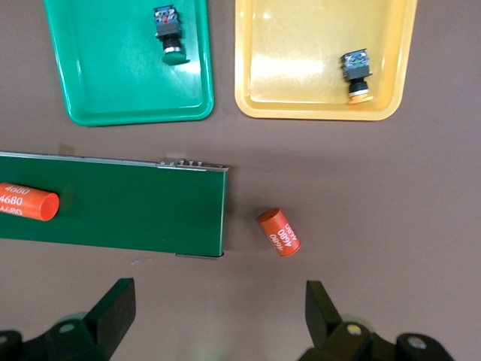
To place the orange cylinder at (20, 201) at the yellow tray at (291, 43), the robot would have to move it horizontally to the right in the image.
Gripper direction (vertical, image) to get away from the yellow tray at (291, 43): down.
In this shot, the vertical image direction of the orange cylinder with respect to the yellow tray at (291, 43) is down.
